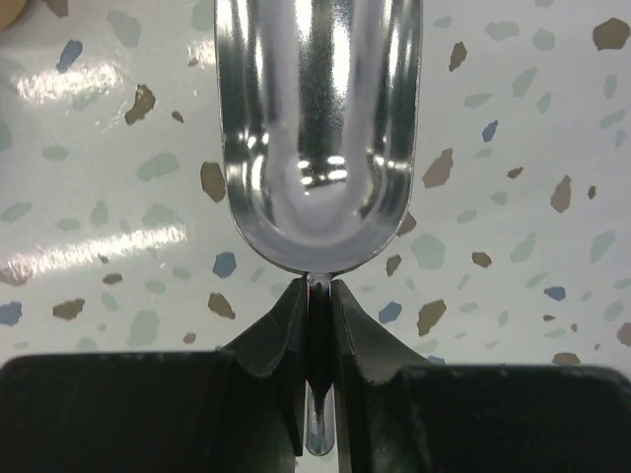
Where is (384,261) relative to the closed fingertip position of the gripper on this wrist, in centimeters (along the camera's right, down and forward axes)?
(3.6, -0.7, 7.0)

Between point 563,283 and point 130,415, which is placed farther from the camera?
point 563,283

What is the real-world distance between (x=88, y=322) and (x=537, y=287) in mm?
265

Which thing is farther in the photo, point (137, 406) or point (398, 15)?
point (398, 15)

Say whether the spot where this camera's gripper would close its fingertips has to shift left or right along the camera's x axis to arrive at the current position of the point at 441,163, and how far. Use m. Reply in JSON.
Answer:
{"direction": "right", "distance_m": 0.063}

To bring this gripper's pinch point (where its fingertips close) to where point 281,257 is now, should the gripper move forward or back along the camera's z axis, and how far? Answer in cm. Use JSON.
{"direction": "back", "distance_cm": 1.8}

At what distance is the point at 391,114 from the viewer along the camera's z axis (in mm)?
125

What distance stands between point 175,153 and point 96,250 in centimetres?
6.8

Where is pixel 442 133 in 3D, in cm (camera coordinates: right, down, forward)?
(6.0, -5.6, 19.7)

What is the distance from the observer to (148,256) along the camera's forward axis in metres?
0.205

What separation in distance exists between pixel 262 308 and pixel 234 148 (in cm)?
11.6

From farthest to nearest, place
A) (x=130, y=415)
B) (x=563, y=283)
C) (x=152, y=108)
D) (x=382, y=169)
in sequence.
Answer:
(x=563, y=283)
(x=152, y=108)
(x=382, y=169)
(x=130, y=415)

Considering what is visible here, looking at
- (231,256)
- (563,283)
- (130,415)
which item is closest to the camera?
(130,415)

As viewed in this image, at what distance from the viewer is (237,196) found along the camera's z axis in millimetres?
132

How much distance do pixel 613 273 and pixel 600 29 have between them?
141 millimetres

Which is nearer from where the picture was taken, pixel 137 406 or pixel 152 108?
pixel 137 406

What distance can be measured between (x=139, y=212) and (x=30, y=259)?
6.4 centimetres

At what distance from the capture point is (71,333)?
8.54 inches

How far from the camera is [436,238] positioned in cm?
21.8

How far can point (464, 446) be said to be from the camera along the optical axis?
0.030m

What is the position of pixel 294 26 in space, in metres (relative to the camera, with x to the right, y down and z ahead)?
(-0.009, -0.065, 0.115)

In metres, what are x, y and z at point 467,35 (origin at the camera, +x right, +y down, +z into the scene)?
(0.068, -0.098, 0.181)

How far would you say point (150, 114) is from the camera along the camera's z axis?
0.592 ft

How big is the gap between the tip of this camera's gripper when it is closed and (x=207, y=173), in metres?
0.088

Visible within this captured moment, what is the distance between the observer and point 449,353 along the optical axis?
247 mm

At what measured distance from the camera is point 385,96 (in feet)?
0.403

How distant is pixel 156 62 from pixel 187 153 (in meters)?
0.042
